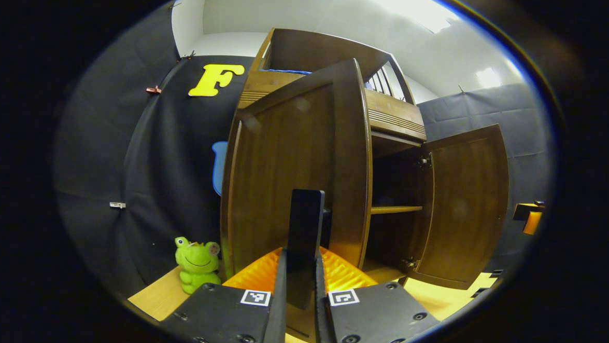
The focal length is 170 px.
Relative to the camera, the green frog toy at (196, 262) sits at a depth of 33.3 centimetres.
Out of the spot at (296, 290) and the spot at (246, 106), closest to the camera is the spot at (296, 290).
In camera coordinates, the spot at (264, 271) has a depth of 9.0 centimetres.
The estimated depth of the spot at (171, 258) from the camera is 51.5 centimetres.
Looking at the spot at (340, 264) and the spot at (197, 93), what sits nearer the lens is the spot at (340, 264).
Seen from the camera, the spot at (182, 157) lies at a depth of 63.3 centimetres.
